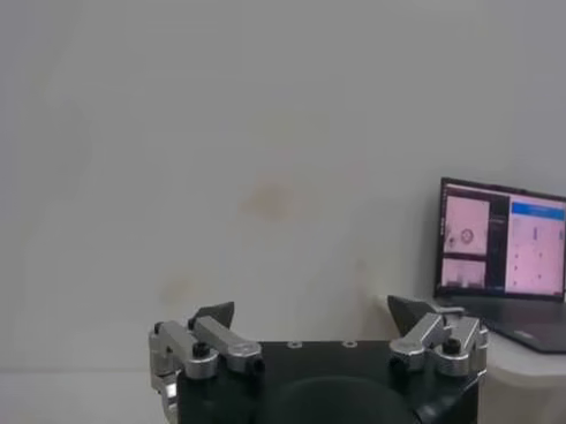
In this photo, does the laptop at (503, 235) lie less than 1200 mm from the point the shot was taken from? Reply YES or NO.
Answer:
YES.
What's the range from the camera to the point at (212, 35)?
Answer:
687 mm.
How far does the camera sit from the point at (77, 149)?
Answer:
640 mm.
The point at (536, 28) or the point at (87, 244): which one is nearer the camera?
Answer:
The point at (87, 244).
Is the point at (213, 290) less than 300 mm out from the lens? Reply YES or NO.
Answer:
NO.
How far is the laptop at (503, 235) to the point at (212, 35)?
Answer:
717 mm.
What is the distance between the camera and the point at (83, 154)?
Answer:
643 mm.
